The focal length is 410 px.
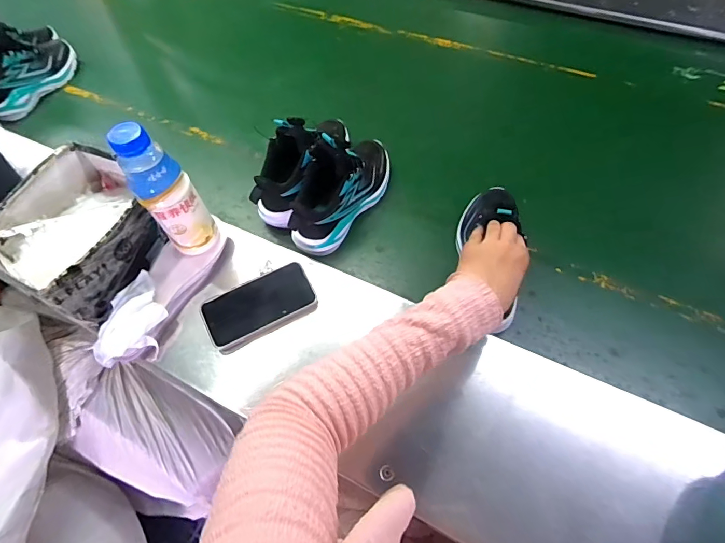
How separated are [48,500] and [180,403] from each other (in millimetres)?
306

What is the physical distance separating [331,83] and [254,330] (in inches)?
22.86

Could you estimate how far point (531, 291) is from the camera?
0.586 metres

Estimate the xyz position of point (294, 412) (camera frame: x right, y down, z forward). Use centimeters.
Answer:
(-5.7, 11.8, 34.7)

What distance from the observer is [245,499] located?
0.254 m

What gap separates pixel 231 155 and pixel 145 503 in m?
0.771

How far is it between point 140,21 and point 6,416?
37.86 inches

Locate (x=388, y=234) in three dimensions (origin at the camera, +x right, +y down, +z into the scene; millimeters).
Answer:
(42, -60, 667)

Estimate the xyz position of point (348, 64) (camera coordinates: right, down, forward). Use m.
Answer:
(-0.030, -0.447, 0.889)

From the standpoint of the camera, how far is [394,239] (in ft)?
2.179

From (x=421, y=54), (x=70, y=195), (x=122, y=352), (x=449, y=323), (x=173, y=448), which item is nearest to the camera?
(x=449, y=323)

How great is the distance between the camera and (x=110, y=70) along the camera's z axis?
94.3cm

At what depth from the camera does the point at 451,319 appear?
40.6 centimetres

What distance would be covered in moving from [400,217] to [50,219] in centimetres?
50.6

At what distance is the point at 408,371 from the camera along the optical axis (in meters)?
0.399

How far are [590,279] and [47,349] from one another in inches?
38.63

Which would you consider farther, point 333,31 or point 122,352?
point 333,31

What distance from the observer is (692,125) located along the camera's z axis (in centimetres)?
78.7

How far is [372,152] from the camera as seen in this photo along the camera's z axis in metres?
0.683

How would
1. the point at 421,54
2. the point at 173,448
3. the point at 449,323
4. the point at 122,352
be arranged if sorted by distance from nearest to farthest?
the point at 449,323
the point at 122,352
the point at 173,448
the point at 421,54

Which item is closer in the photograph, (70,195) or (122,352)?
(122,352)

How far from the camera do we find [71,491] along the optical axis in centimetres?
82.1
